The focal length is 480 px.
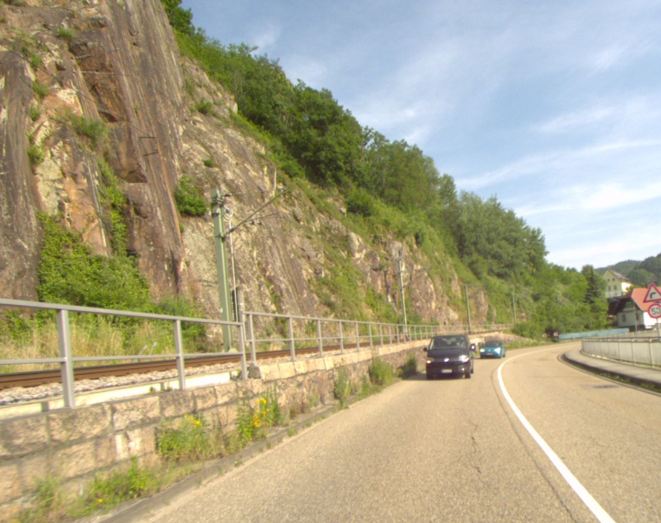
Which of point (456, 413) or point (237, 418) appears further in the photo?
point (456, 413)

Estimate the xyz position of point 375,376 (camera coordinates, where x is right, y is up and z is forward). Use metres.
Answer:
(1.68, -4.09, 17.10)

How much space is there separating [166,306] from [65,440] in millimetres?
17785

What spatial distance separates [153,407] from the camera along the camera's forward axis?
6.82 meters

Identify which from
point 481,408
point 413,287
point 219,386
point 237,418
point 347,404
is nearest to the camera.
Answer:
point 237,418

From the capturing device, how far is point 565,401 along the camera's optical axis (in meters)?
10.1

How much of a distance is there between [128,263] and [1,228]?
5.20 metres

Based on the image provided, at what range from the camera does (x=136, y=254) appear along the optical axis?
75.8ft

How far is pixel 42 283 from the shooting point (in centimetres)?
1939

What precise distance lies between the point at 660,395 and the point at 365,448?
795 cm

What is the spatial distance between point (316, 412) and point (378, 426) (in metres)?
2.43

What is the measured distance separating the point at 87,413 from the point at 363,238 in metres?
46.0

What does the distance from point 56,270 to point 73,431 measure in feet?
53.5

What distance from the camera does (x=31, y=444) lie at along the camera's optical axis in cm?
474

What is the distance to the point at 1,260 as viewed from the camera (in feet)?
56.9

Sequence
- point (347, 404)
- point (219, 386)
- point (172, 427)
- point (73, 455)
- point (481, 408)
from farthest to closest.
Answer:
point (347, 404) > point (481, 408) > point (219, 386) > point (172, 427) > point (73, 455)

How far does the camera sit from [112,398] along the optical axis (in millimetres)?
7676

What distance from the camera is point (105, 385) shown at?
32.9ft

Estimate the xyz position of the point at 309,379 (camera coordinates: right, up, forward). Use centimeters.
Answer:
(-43, -280, 1161)

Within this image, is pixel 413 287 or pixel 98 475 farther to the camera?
pixel 413 287

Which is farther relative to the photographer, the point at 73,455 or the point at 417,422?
the point at 417,422

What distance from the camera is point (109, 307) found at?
1994 cm

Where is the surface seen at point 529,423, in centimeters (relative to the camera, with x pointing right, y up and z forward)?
(358, -287, 785)
